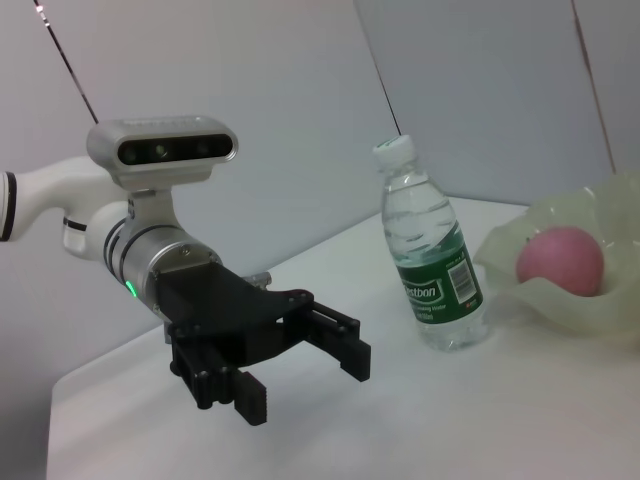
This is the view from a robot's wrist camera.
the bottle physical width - 58 mm
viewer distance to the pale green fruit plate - 414 mm
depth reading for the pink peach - 479 mm
